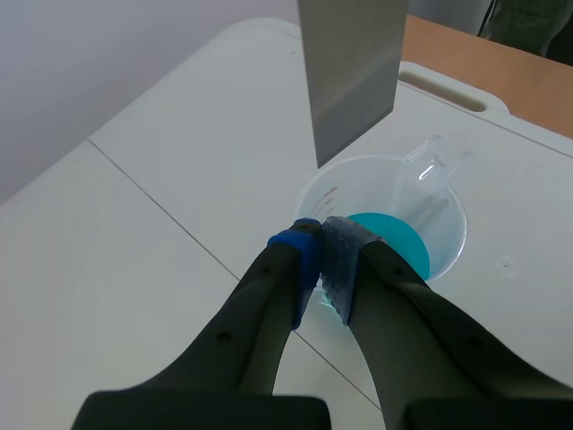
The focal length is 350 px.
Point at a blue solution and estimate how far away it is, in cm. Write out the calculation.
Pixel: (397, 233)
Edges: (367, 212), (429, 263)
Apparent size = √((429 - 367)² + (263 - 212)²) = 80 px
Physical size ≈ 5.8 cm
Depth = focal length × physical size / apparent size = 350 × 5.8 / 80 = 25.4 cm
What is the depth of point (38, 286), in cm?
32.1
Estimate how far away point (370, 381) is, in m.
0.236
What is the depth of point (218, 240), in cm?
31.1
